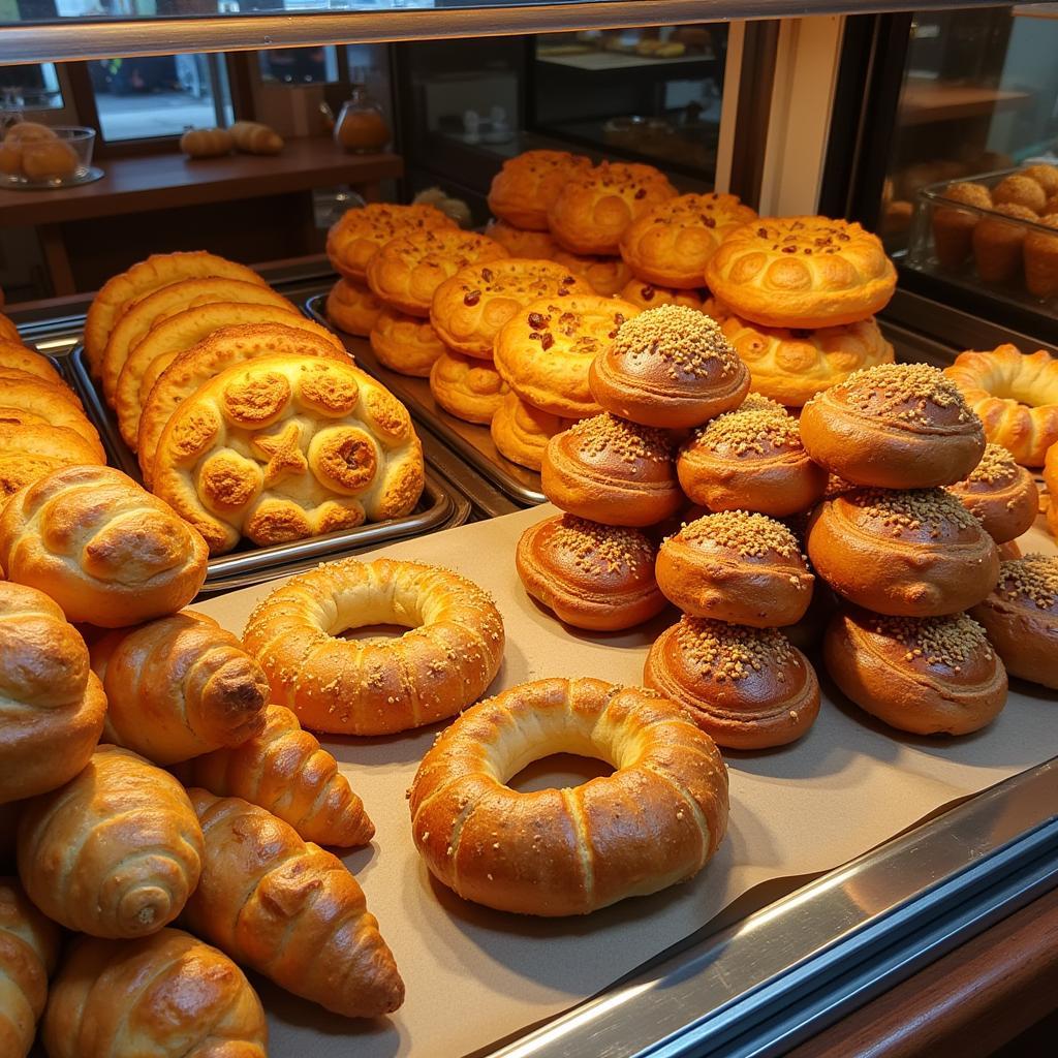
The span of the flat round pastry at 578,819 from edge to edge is 150 millimetres.
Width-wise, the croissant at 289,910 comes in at 62 millimetres.
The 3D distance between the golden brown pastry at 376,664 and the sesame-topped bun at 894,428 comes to 302 millimetres.
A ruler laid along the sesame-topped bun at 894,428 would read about 97 millimetres.
